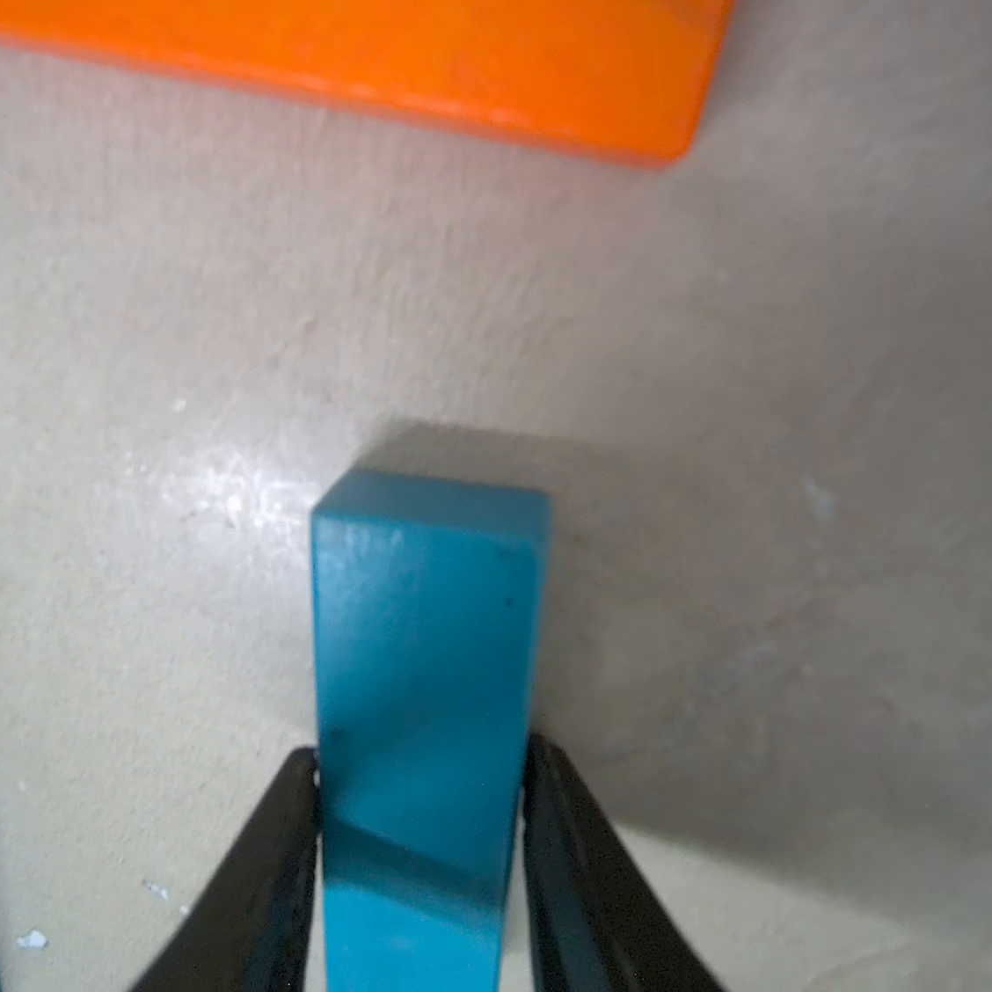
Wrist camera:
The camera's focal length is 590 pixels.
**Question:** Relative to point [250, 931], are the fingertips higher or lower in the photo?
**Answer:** higher

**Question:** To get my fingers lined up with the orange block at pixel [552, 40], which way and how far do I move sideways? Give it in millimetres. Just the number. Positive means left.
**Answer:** -11

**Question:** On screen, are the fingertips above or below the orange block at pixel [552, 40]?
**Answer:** below

